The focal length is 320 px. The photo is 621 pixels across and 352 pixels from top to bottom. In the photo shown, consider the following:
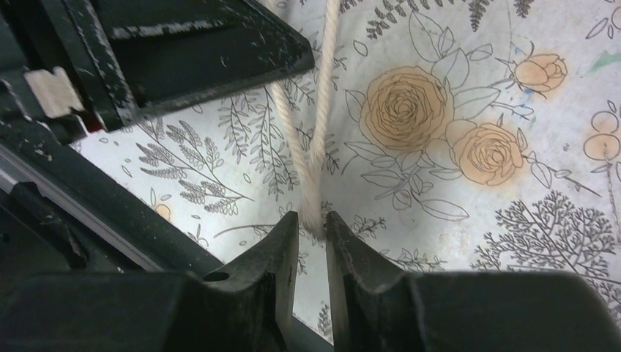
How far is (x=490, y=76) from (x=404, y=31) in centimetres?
4.3

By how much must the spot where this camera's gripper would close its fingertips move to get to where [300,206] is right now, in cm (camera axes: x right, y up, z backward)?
(-0.6, 0.5, -0.8)

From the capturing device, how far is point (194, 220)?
17.0 centimetres

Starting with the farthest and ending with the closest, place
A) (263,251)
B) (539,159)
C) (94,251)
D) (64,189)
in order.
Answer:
1. (64,189)
2. (94,251)
3. (539,159)
4. (263,251)

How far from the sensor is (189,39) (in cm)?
10.6

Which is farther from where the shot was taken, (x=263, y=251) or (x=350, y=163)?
(x=350, y=163)

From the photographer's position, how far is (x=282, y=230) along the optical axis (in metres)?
0.12

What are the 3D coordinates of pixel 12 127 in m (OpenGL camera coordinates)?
(-0.213, 0.037, -0.222)

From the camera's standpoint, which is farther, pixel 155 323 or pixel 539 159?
pixel 539 159

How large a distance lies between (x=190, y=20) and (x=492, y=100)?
124mm

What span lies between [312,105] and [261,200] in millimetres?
54

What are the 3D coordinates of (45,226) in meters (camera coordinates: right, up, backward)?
(-0.163, -0.029, -0.190)

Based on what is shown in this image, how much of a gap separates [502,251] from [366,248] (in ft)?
0.26

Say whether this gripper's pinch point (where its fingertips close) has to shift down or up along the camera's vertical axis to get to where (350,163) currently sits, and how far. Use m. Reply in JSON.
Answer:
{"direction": "up", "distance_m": 0.026}

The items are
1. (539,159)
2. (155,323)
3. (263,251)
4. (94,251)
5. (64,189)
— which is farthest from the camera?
(64,189)

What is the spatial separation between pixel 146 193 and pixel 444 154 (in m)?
0.16

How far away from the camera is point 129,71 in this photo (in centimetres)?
9.5

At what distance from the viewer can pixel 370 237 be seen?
5.89 inches

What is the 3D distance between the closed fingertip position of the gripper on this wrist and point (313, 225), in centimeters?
0.6

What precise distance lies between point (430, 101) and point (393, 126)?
0.063 ft

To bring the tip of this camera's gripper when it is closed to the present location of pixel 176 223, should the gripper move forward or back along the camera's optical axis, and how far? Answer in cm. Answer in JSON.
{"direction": "forward", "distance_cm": 2.3}

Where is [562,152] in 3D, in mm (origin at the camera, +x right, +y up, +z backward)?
(104, 11, -131)

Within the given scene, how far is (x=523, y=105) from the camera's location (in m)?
0.13

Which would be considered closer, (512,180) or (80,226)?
(512,180)

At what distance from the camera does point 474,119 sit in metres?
0.14

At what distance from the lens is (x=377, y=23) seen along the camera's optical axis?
14.7 centimetres

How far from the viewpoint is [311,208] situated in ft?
0.50
